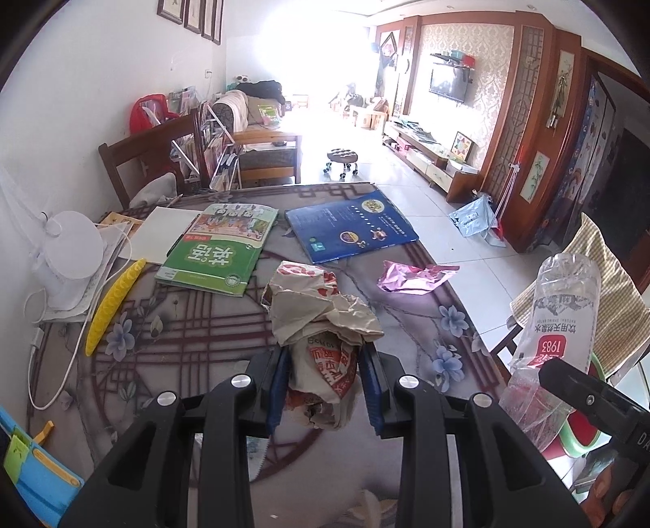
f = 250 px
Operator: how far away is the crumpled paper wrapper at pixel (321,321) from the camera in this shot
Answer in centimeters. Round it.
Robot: 10
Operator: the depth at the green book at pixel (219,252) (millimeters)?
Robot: 441
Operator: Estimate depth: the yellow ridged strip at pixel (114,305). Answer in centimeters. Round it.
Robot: 32
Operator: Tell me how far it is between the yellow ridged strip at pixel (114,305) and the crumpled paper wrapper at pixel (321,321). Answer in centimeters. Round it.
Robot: 44
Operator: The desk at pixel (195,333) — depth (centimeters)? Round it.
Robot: 33
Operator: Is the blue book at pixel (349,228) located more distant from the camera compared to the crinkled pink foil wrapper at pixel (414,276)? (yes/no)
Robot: yes
